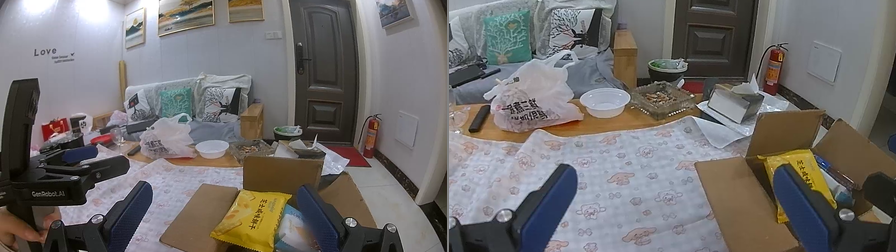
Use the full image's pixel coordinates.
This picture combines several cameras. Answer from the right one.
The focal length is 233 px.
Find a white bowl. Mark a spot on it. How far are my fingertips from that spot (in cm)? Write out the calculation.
Where the fingertips would meet: pixel (674, 158), depth ≈ 13.1 cm
White bowl: pixel (602, 101), depth ≈ 63.1 cm
Forward = object depth − fingertip depth = 63.1 − 13.1 = 50.0 cm
Right of the fingertips ≈ -20.4 cm
Down from the fingertips ≈ -2.5 cm
Total distance = √(forward² + right² + down²) = √(50.0² + (-20.4)² + (-2.5)²) = 54.1 cm
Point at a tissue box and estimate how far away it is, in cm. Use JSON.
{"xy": [733, 103], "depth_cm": 53.6}
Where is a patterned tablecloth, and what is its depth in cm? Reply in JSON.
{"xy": [619, 182], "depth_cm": 38.8}
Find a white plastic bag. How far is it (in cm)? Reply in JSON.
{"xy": [532, 99], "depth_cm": 43.8}
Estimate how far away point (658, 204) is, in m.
0.353
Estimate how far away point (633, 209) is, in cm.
33.7
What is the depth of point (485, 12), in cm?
123.1
